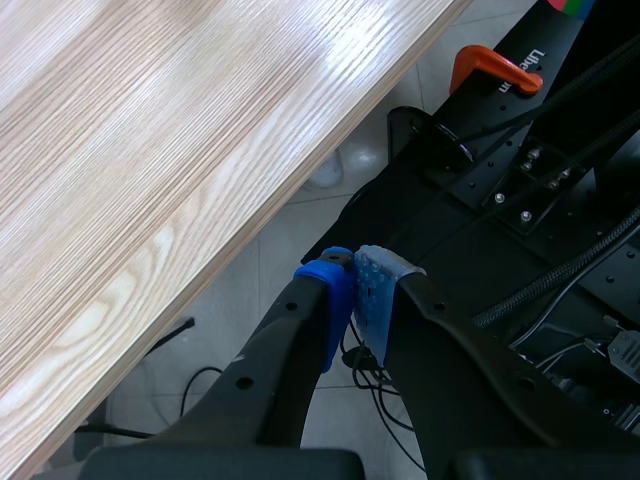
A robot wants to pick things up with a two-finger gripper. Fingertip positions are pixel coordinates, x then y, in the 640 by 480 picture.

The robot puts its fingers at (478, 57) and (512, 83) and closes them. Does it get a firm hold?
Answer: No

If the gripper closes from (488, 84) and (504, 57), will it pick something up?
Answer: Yes

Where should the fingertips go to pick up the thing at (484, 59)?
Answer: [[472, 78], [518, 61]]

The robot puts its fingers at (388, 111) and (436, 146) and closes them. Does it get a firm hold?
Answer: No

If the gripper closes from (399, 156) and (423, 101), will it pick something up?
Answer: Yes

